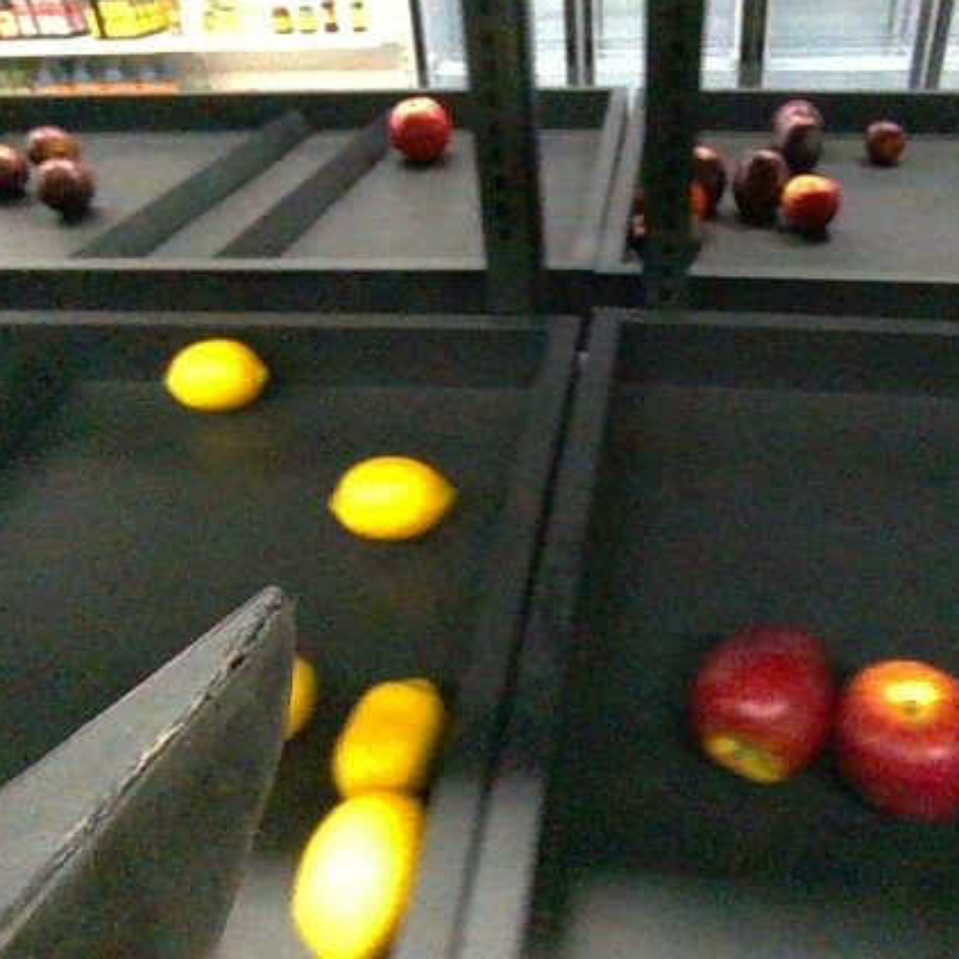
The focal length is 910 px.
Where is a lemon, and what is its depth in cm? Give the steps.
Pixel: (391, 495)
Edge pixels: (346, 476), (439, 523)
Size in pixels = √((439 - 346)² + (523 - 476)²) = 104 px
Physical size ≈ 8.2 cm
Depth = focal length × physical size / size in pixels = 910 × 8.2 / 104 = 71.7 cm
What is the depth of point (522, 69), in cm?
75.5
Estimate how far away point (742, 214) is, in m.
1.202
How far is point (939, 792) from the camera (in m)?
0.474
